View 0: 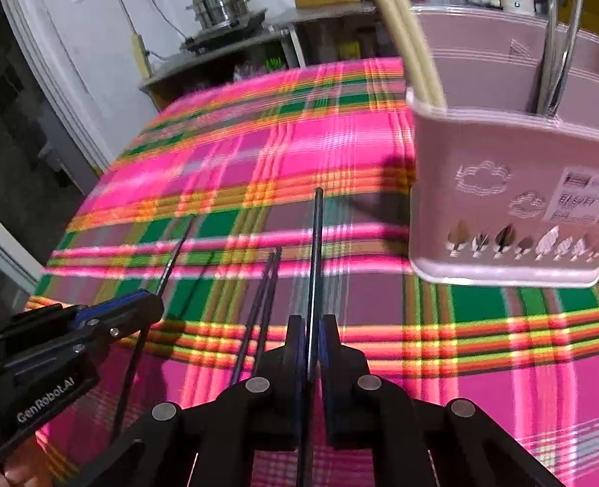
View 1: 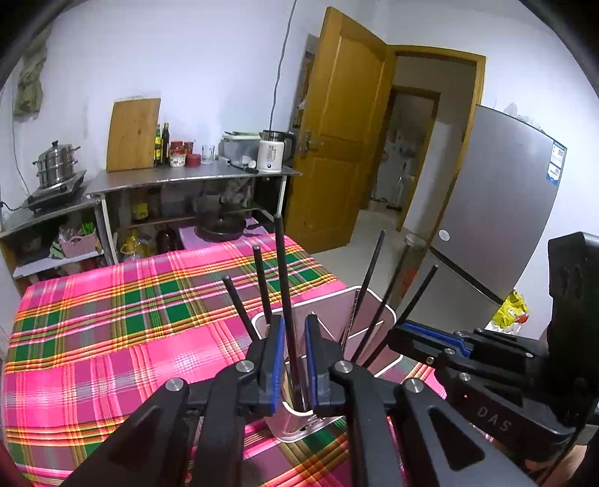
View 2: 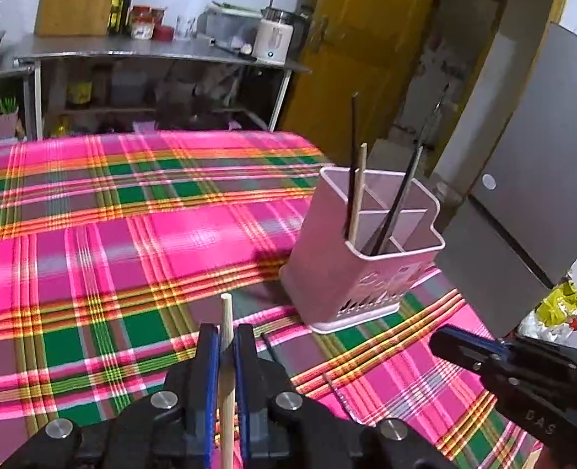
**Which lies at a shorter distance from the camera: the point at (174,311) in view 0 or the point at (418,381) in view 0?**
the point at (418,381) in view 0

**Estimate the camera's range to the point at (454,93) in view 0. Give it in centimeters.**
12.4 centimetres

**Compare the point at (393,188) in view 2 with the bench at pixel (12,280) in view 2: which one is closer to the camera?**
the bench at pixel (12,280) in view 2

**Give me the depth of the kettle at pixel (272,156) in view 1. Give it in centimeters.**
116.7 centimetres

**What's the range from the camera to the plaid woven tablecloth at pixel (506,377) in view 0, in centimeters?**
12.2 centimetres

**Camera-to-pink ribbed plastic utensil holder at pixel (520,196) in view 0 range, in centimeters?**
11.1 centimetres

